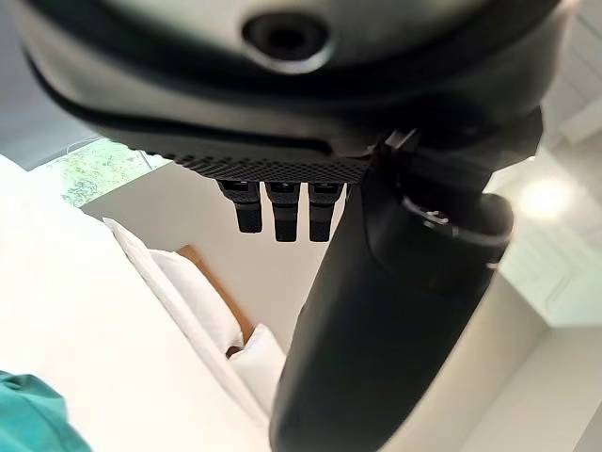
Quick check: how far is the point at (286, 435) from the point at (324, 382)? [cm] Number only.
3
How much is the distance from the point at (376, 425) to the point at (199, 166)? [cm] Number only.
8
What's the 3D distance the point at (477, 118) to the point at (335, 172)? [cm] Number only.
4
